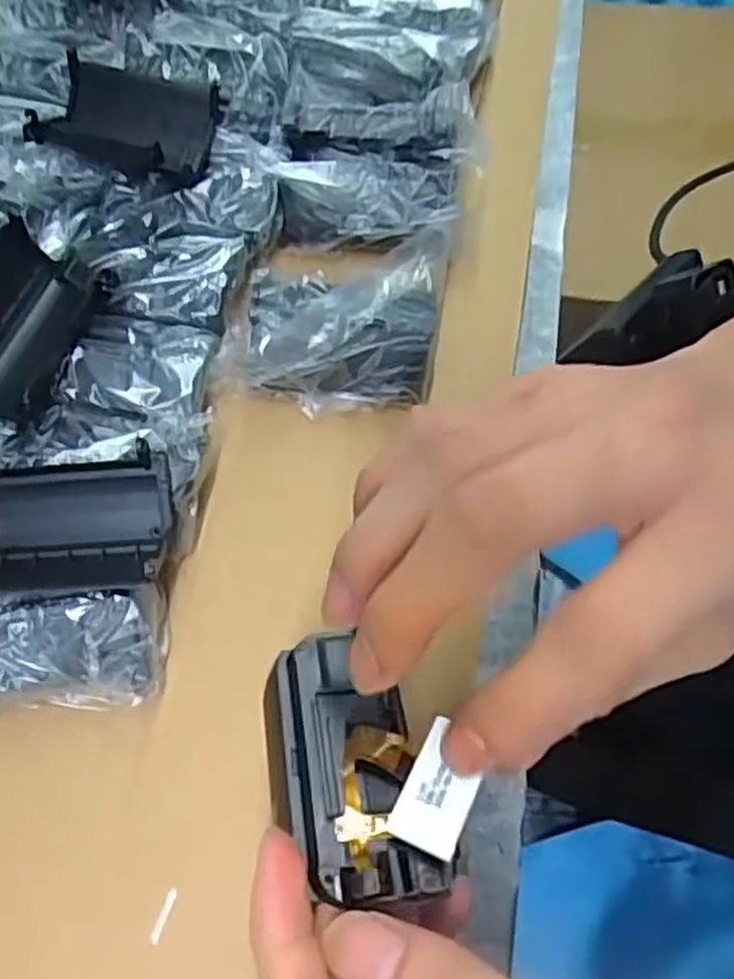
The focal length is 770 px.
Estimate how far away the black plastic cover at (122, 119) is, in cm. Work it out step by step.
Edge pixels: (27, 118), (209, 161)
Physical span: about 7.8 cm
Span in pixels = sqrt((209 - 27)^2 + (161 - 118)^2) = 187 px
Depth = focal length * physical span / span in pixels = 770 * 7.8 / 187 = 32.1 cm
